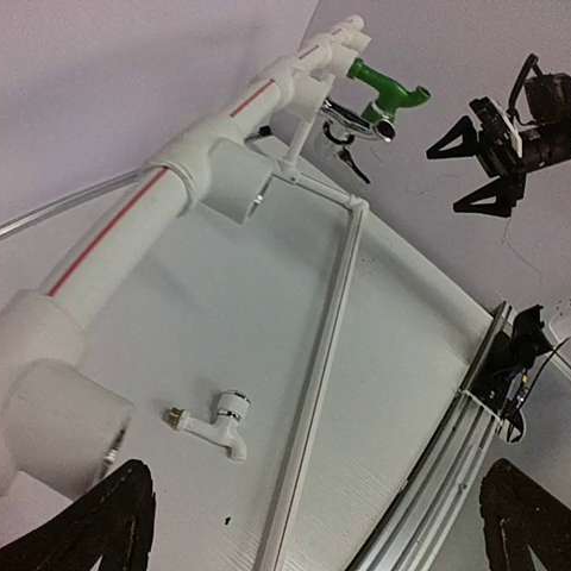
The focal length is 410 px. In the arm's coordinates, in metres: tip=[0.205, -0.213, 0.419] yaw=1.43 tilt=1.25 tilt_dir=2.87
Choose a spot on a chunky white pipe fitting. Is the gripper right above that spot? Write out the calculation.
Chunky white pipe fitting: pixel (221, 433)
Going straight down, the gripper lands at: (187, 562)
Error right in the picture ≈ 0.019 m
Error up in the picture ≈ 0.166 m
Picture right, in the arm's axes = (cos(yaw), sin(yaw)) = (cos(1.43), sin(1.43)) = (0.140, 0.990)
Picture up, in the arm's axes = (-sin(yaw), cos(yaw)) = (-0.990, 0.140)
Move = error right · picture right + error up · picture up = 0.019 · (0.140, 0.990) + 0.166 · (-0.990, 0.140) = (-0.162, 0.042) m
Target = tip + move = (0.205, -0.213) + (-0.162, 0.042) = (0.043, -0.171) m
Distance to move = √((-0.162)² + 0.042²) = 0.167 m
Lined up (within 0.02 m)? 0.167 ≥ 0.02, so no
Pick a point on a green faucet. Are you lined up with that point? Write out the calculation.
Green faucet: pixel (394, 98)
Going straight down, the gripper lands at: (187, 562)
Error right in the picture ≈ 0.097 m
Error up in the picture ≈ 0.426 m
Picture right, in the arm's axes = (cos(yaw), sin(yaw)) = (cos(1.43), sin(1.43)) = (0.140, 0.990)
Picture up, in the arm's axes = (-sin(yaw), cos(yaw)) = (-0.990, 0.140)
Move = error right · picture right + error up · picture up = 0.097 · (0.140, 0.990) + 0.426 · (-0.990, 0.140) = (-0.408, 0.156) m
Target = tip + move = (0.205, -0.213) + (-0.408, 0.156) = (-0.203, -0.057) m
Distance to move = √((-0.408)² + 0.156²) = 0.437 m
Lined up (within 0.02 m)? 0.437 ≥ 0.02, so no
